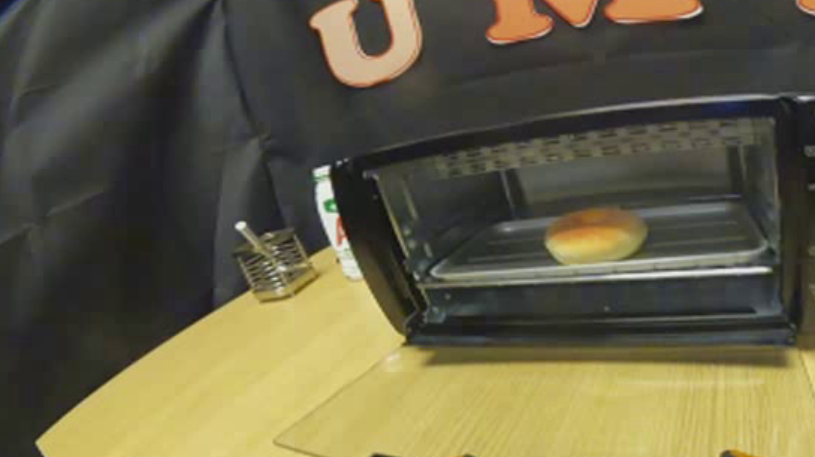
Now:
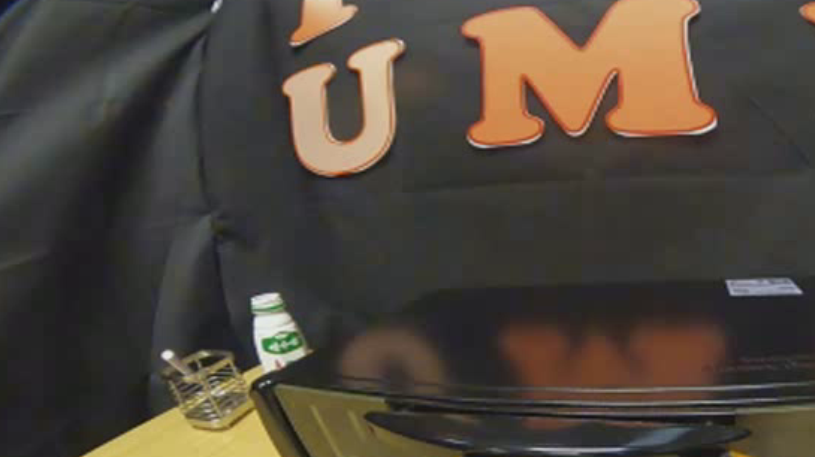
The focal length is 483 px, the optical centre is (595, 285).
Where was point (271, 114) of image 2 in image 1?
[303, 45]
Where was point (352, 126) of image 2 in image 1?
[381, 42]
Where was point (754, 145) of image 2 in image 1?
[739, 25]
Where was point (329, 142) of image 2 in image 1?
[362, 58]
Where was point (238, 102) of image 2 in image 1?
[269, 40]
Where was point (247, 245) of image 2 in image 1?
[294, 158]
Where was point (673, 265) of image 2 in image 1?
hidden
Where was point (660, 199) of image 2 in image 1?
[661, 75]
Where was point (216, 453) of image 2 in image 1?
[281, 318]
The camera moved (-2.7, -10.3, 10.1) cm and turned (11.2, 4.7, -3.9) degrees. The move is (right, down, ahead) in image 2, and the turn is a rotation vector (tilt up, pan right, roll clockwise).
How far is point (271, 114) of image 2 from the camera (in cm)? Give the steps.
Same point in image 1: (303, 45)
Lens distortion: too large to triangulate
Depth ≈ 76.6 cm
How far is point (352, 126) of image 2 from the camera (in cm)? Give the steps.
Same point in image 1: (381, 42)
Lens distortion: too large to triangulate
Depth ≈ 75.9 cm
